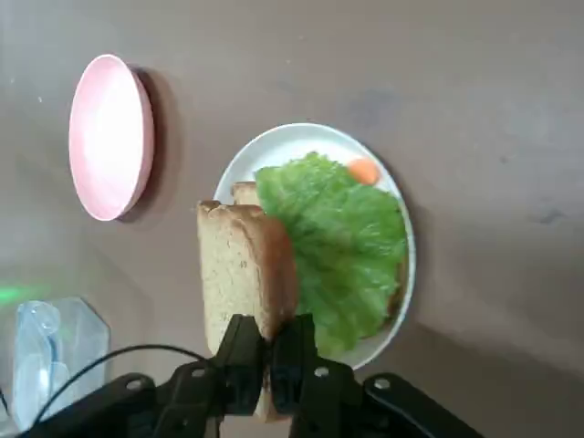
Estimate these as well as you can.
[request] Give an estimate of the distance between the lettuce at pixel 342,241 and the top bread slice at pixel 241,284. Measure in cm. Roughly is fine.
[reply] Around 8 centimeters.
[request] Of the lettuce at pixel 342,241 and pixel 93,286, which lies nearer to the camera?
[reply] The lettuce at pixel 342,241.
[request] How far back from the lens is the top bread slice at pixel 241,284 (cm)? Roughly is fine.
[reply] Around 15 centimeters.
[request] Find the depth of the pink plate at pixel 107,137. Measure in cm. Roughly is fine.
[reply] Around 46 centimeters.
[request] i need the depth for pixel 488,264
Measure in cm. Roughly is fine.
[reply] Around 20 centimeters.
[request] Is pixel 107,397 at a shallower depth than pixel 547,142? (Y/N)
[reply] Y.
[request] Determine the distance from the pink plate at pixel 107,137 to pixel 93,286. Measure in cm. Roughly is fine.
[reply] Around 23 centimeters.
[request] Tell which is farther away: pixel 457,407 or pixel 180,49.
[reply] Pixel 180,49.
